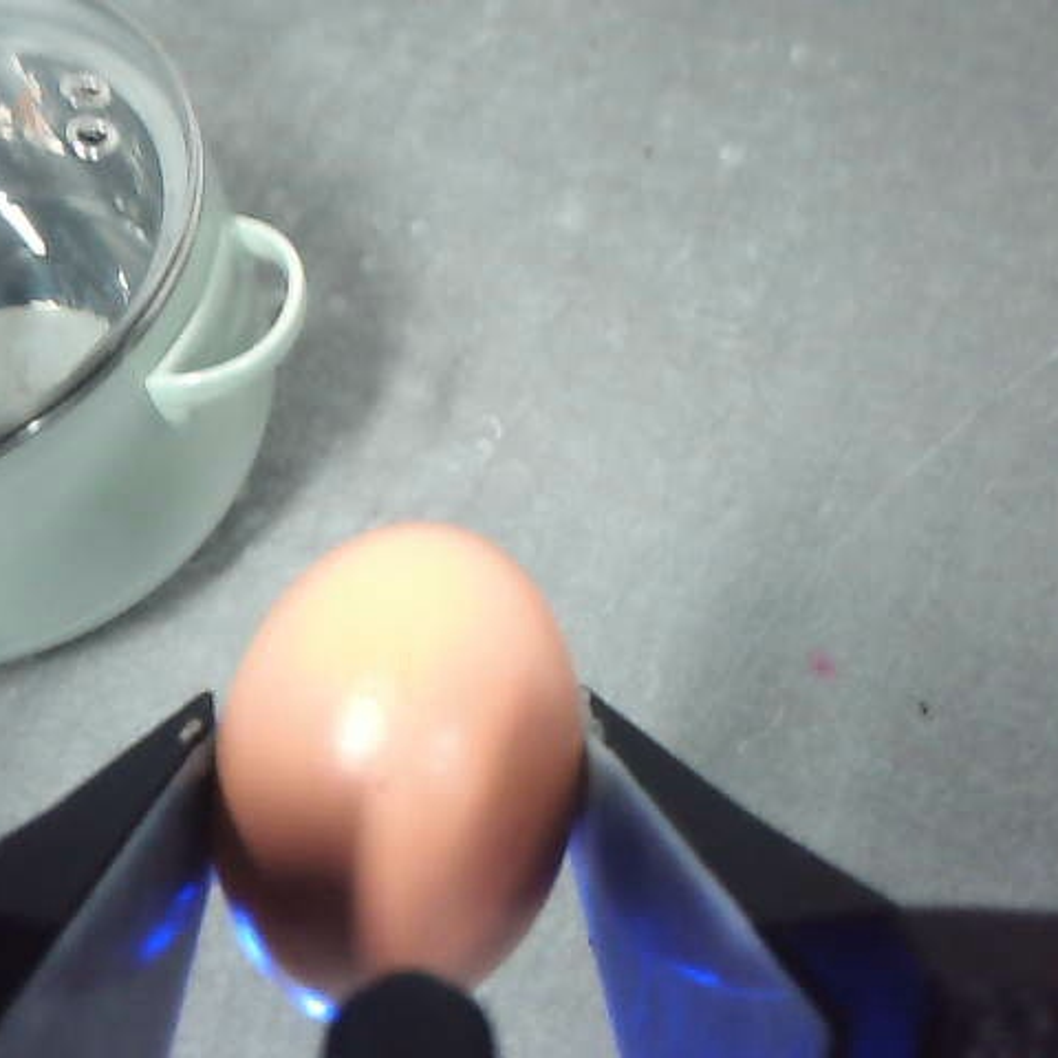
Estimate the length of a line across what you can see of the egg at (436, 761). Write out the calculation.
Physical size ≈ 4.0 cm
Edge pixels: (217, 761), (583, 761)
Size in pixels = 583 − 217 = 366 px
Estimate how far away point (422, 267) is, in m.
0.484
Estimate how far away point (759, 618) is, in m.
0.389
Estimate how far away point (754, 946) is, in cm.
7.8
